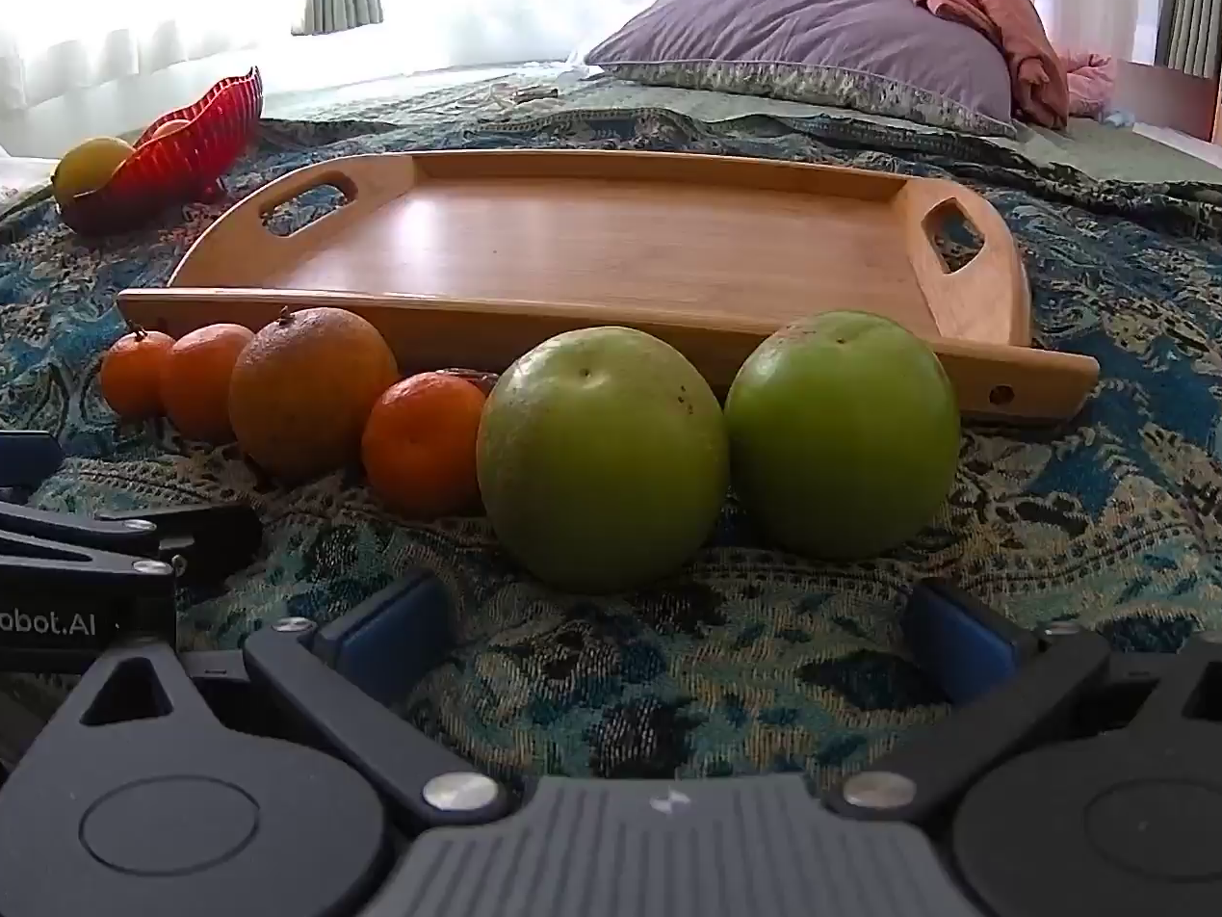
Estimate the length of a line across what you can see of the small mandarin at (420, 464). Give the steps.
Actual span ≈ 3.7 cm
Edge pixels: (414, 518), (433, 371)
Apparent span = sqrt((433 - 414)^2 + (518 - 371)^2) = 148 px
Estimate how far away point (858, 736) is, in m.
0.114
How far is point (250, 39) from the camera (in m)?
1.340
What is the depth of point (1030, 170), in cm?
52.5
